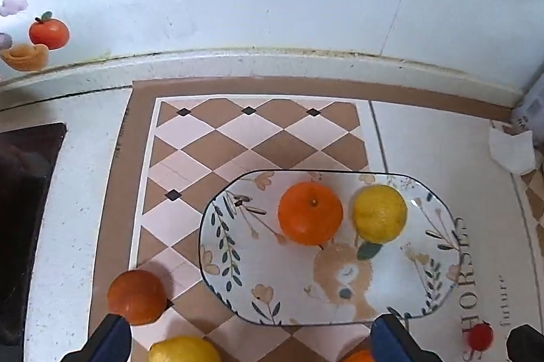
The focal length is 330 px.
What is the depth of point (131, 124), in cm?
39.4
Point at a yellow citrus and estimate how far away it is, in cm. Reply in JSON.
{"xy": [379, 213], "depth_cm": 29.0}
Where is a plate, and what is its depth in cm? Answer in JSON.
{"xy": [217, 257], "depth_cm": 31.5}
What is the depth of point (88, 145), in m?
0.385
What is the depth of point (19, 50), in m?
0.334
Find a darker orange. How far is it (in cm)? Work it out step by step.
Location: (137, 296)
Edge pixels: (112, 280), (164, 311)
Span in pixels = √((164 − 112)² + (311 − 280)²) = 61 px
True span ≈ 5.4 cm
Depth = focal length × true span / span in pixels = 330 × 5.4 / 61 = 29.2 cm
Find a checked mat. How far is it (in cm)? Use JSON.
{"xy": [187, 160], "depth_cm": 37.4}
